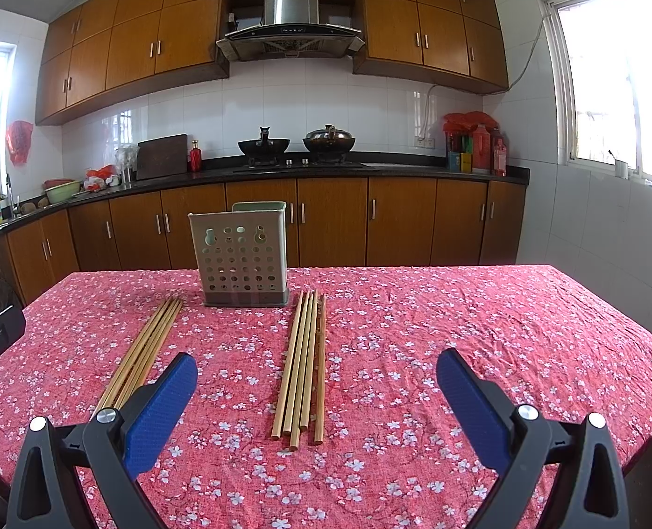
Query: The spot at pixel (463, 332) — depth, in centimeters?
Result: 34.5 centimeters
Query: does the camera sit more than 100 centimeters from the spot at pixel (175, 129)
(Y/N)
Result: Y
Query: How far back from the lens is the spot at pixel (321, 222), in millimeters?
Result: 1534 millimeters
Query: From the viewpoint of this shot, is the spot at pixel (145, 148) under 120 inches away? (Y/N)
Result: Y
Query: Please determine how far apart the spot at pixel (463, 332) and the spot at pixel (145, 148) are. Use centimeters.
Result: 220.4 centimeters
